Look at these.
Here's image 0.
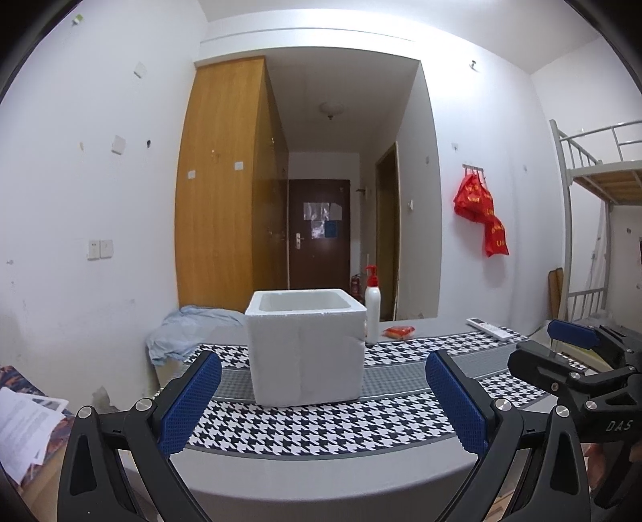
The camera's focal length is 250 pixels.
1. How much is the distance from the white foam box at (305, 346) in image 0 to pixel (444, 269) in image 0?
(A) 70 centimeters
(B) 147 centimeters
B
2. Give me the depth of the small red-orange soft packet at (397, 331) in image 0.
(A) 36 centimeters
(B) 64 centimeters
B
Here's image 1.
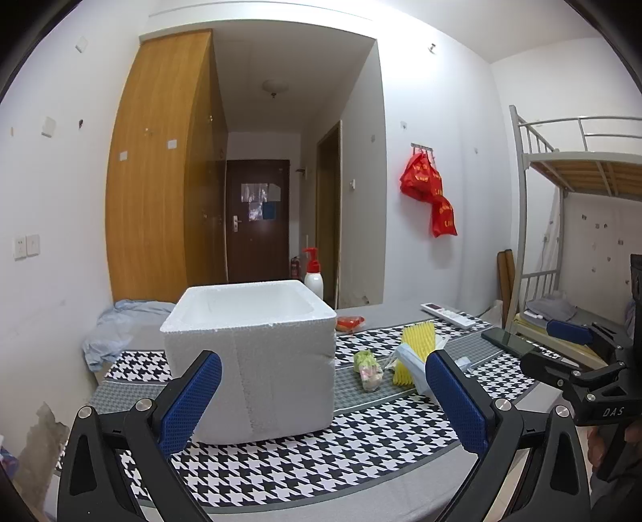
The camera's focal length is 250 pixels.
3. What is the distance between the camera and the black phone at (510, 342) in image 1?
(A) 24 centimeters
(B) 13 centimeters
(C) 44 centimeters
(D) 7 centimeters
C
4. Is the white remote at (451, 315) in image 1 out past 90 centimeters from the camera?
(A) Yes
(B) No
B
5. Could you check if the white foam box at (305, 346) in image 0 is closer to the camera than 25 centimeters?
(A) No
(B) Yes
A
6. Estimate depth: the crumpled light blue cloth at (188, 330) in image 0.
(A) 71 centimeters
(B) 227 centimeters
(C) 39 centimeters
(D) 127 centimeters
D
